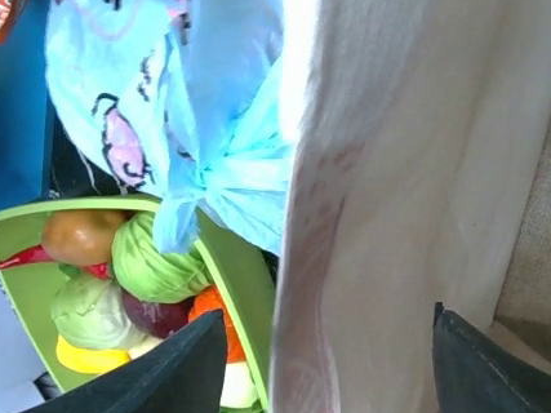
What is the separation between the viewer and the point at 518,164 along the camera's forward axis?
11.98 inches

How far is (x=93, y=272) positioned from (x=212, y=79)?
1.304ft

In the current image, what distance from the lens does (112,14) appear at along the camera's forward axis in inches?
10.21

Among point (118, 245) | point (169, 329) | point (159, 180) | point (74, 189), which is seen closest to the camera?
point (159, 180)

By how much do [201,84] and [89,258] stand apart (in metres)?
0.344

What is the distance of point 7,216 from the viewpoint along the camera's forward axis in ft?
1.939

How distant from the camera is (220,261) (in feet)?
1.442

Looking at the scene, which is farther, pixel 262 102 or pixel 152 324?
pixel 152 324

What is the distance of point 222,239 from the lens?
0.449 metres

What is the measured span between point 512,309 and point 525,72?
0.609ft

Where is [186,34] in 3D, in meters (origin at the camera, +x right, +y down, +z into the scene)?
(-0.034, -0.067, 0.228)

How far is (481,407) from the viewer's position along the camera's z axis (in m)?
0.094

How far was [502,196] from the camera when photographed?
296mm

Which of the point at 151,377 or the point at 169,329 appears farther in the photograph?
the point at 169,329

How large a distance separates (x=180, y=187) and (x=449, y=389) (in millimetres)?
183

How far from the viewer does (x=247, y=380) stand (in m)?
0.514

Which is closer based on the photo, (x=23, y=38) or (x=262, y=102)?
(x=262, y=102)

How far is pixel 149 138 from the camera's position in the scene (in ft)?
0.818

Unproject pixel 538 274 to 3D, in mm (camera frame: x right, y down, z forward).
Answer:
(181, 46, 366)

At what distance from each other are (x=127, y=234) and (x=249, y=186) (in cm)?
23.5

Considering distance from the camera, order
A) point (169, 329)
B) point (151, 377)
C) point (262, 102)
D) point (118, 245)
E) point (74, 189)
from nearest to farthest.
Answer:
point (151, 377)
point (262, 102)
point (118, 245)
point (169, 329)
point (74, 189)

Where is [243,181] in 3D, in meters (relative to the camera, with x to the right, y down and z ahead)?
(-0.014, -0.011, 0.269)

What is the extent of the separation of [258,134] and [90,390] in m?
0.174
